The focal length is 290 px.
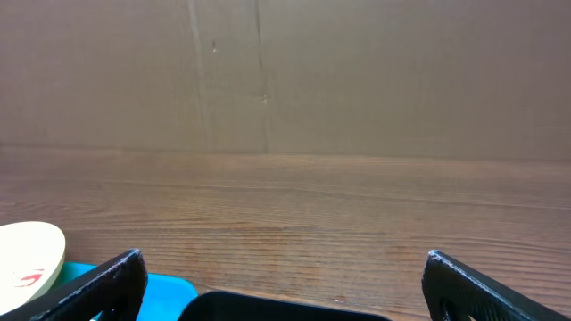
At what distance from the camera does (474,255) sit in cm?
34.6

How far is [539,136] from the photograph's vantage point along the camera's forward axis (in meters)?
0.542

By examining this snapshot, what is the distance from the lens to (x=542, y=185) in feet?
1.567

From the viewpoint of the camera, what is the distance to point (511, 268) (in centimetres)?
32.3

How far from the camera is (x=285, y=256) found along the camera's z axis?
36.4cm

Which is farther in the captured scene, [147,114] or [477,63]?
[147,114]

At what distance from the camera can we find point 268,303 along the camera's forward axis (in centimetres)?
25.4

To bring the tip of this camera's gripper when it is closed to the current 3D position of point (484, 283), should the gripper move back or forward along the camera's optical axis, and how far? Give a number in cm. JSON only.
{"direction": "back", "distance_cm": 2.6}

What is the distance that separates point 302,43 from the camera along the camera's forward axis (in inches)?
22.20

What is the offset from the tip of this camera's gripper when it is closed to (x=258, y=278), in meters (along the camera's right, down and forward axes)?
(-0.028, 0.103, 0.239)

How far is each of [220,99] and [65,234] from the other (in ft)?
1.236

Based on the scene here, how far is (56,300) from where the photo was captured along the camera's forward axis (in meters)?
0.062

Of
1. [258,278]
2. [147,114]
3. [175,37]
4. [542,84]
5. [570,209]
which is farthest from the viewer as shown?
[147,114]

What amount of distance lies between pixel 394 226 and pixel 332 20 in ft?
1.261

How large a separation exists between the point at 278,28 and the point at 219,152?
12.11 inches

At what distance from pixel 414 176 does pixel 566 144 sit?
29.8 centimetres

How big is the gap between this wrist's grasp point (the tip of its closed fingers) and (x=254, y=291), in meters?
0.251

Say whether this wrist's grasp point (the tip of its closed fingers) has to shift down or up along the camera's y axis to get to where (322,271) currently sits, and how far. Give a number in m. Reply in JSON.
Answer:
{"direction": "down", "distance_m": 0.097}

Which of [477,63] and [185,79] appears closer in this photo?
[477,63]

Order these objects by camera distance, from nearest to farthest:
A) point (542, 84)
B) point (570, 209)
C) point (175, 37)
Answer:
1. point (570, 209)
2. point (542, 84)
3. point (175, 37)

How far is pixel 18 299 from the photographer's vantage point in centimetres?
30.4

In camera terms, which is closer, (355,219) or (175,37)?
(355,219)

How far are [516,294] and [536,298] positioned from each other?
0.322 metres

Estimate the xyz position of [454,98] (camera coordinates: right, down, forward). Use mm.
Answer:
(326, -115, 545)

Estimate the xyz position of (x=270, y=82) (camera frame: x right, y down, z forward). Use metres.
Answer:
(-0.025, -0.161, 0.606)

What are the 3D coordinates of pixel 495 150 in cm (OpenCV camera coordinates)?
(42.0, -1.8, 56.6)

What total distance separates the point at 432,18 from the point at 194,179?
0.528m
